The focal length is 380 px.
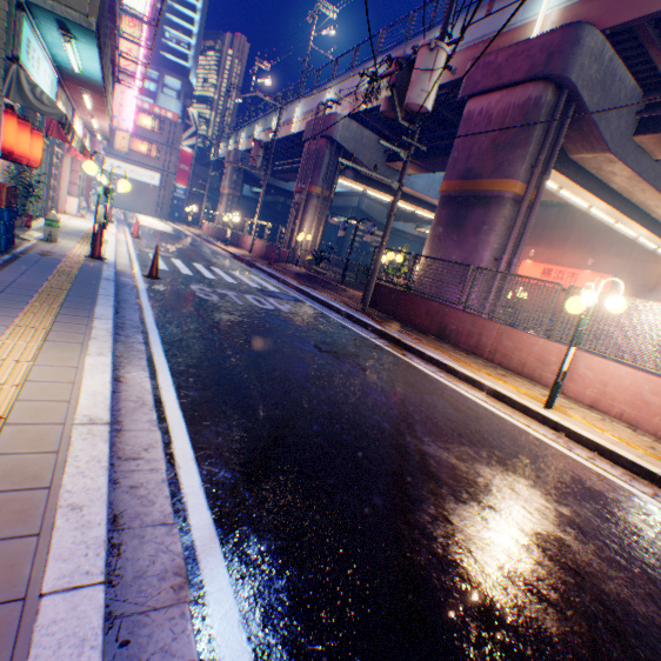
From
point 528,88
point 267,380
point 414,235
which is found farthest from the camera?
point 414,235

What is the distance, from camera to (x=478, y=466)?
4157 mm

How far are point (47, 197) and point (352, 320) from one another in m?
12.3

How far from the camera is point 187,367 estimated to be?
15.5 feet

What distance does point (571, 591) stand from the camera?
263cm

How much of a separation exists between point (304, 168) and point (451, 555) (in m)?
24.5

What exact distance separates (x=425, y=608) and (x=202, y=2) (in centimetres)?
9100

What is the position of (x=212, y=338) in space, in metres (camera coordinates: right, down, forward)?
(-1.92, 0.13, 6.17)

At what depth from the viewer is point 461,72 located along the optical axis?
48.2 feet

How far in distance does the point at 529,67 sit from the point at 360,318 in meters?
9.01

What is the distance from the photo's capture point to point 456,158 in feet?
43.7

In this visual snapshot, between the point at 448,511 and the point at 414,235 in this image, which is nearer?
the point at 448,511

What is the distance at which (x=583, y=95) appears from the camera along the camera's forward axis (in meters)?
10.8

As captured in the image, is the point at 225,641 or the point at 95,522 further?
the point at 95,522

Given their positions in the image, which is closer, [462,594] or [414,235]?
[462,594]

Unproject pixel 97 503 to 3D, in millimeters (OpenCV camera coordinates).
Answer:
(-1264, 942, 2053)

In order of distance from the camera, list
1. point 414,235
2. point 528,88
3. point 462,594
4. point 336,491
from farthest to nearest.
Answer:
point 414,235
point 528,88
point 336,491
point 462,594

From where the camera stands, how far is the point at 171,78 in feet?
224

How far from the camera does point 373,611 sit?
2.08 metres

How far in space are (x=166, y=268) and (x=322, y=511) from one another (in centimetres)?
1085

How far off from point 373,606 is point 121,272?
950 centimetres

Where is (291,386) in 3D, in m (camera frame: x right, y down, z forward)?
(-0.52, 0.75, 5.02)

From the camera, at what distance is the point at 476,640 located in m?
2.07
